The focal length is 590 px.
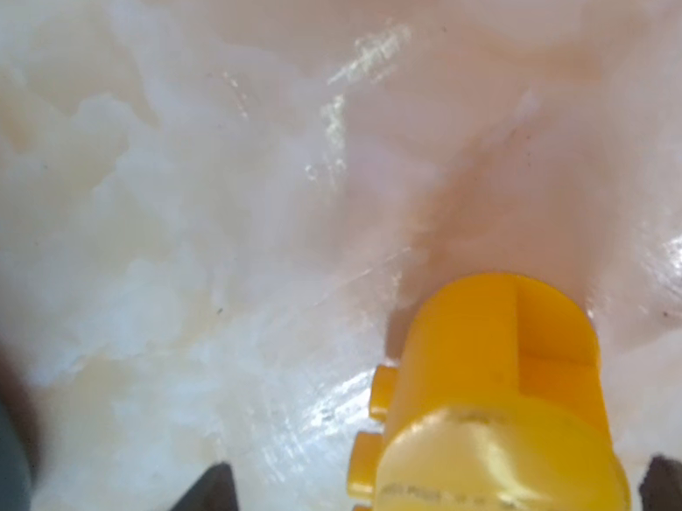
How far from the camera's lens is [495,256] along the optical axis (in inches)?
4.23

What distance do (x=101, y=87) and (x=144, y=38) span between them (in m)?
0.013

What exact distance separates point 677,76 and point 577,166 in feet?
0.069

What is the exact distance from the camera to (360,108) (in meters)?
0.101

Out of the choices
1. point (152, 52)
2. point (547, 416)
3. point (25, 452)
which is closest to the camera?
point (547, 416)

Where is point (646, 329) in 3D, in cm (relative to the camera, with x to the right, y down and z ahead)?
(5.8, 1.3, 10.6)

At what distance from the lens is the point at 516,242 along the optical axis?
0.345 feet

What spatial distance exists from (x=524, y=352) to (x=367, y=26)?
0.057 meters

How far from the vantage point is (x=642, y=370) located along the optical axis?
111mm

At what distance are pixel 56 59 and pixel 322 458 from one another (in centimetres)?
9.3

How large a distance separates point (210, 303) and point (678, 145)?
0.308 feet

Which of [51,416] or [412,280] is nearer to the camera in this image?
[412,280]

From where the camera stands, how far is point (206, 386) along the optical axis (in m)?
0.139

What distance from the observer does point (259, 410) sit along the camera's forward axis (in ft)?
0.456

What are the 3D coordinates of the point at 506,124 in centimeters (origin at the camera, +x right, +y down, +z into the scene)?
(2.8, -2.1, 9.6)

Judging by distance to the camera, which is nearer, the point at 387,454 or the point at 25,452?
the point at 387,454

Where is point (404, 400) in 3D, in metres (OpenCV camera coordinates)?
(0.011, 0.021, 0.096)

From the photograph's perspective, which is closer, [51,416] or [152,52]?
[152,52]

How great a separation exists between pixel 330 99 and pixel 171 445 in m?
0.088

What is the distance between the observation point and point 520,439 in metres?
0.087

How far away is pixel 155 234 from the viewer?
12.4cm

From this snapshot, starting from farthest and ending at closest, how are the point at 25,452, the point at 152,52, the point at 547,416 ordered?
the point at 25,452 → the point at 152,52 → the point at 547,416

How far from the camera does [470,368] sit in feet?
0.301
